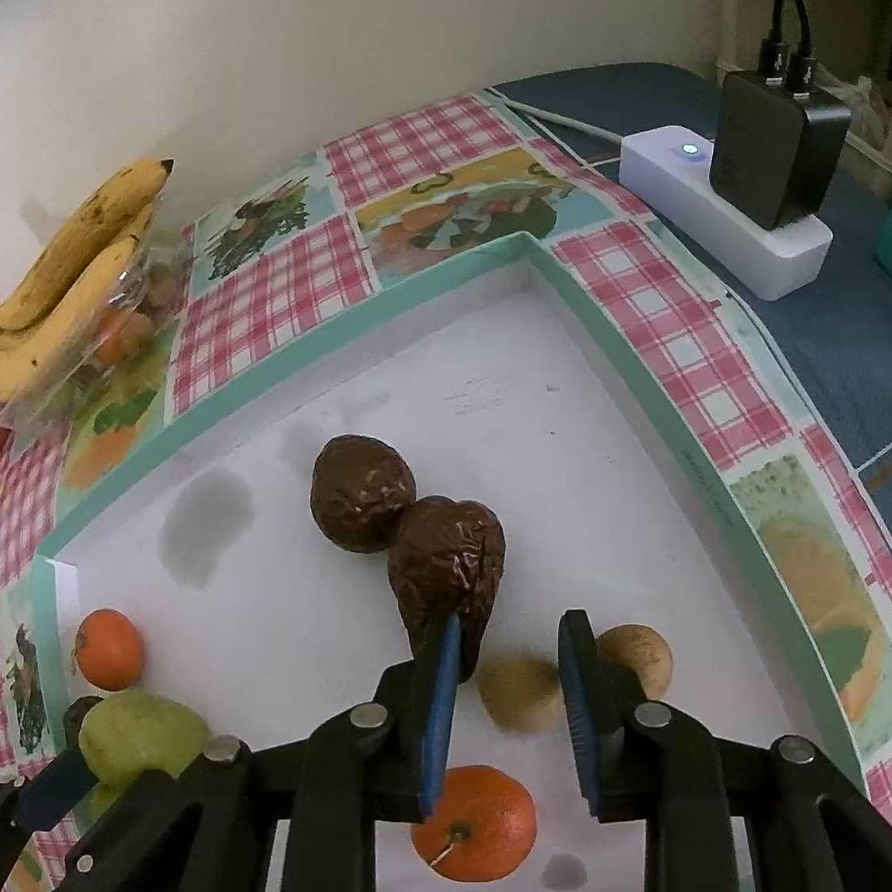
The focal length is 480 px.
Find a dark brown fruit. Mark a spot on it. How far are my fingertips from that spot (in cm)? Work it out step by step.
Where the fingertips would meet: pixel (508, 634), depth ~ 12.9 cm
Dark brown fruit: pixel (359, 484), depth ~ 13.9 cm
Ahead = object depth - fingertip depth = 13.9 - 12.9 = 1.0 cm
Right of the fingertips ~ -4.4 cm
Down from the fingertips ~ -4.2 cm
Total distance = sqrt(ahead**2 + right**2 + down**2) = sqrt(1.0**2 + (-4.4)**2 + (-4.2)**2) = 6.2 cm
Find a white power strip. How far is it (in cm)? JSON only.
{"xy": [665, 164], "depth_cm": 18.4}
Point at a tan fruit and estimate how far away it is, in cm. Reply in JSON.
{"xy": [639, 647], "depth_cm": 12.0}
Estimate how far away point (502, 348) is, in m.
0.180
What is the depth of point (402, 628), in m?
0.152
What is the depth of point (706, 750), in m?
0.062
